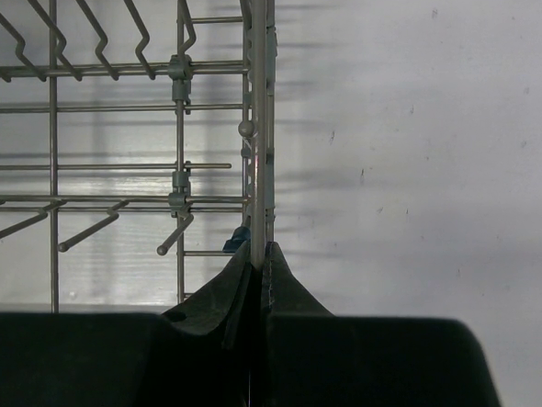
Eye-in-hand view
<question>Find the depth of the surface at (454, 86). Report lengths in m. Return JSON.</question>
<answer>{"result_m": 0.267}</answer>
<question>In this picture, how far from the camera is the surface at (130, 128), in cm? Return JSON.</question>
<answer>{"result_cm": 27.5}</answer>
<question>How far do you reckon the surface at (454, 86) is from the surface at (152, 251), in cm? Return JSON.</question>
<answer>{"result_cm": 25.9}</answer>
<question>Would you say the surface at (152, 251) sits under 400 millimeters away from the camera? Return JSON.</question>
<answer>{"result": true}</answer>
